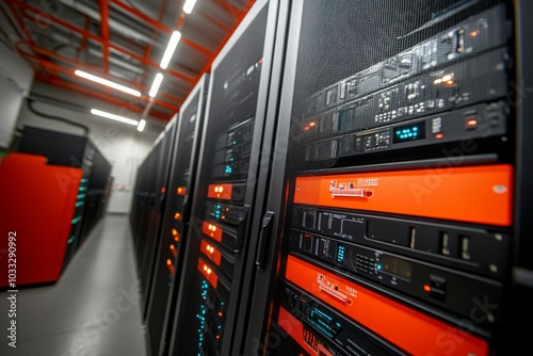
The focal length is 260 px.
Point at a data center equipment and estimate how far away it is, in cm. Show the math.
Location: (150, 205)
Opposite edges: (144, 316), (174, 115)
Span in the image = √((174 - 144)² + (316 - 115)²) = 203 px
Actual span ≈ 200.7 cm
Distance from the camera = focal length × actual span / span in the image = 260 × 200.7 / 203 = 257.1 cm
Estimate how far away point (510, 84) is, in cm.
79.5
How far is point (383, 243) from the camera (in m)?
0.87
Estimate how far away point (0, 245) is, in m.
2.18
